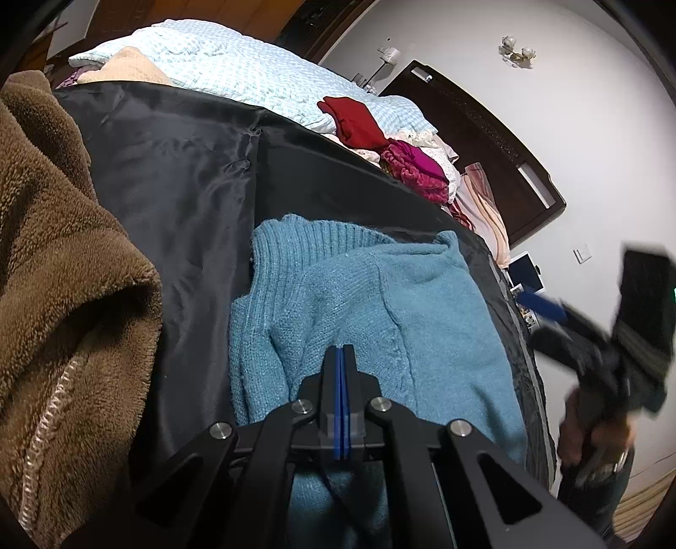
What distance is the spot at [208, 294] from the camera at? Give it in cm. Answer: 13.2 centimetres
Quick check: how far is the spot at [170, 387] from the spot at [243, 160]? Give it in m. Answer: 0.190 metres
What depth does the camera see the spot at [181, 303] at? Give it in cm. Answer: 12.1 centimetres
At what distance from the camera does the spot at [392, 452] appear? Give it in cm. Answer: 6.1 centimetres
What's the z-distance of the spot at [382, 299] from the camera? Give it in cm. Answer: 16.3 centimetres
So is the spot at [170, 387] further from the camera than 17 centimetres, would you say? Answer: no
